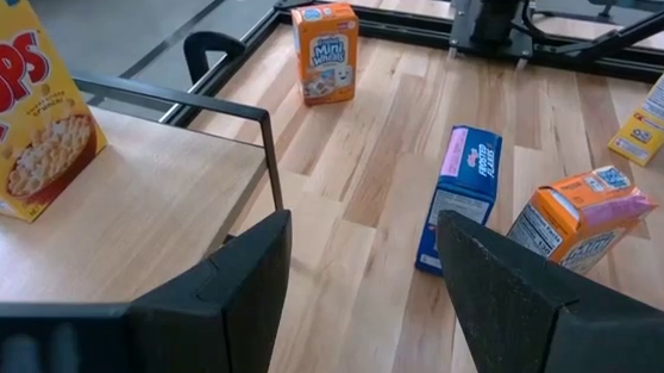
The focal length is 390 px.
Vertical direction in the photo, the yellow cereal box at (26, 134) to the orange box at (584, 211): down.
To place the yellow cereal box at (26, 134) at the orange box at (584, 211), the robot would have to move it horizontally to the right in the image.
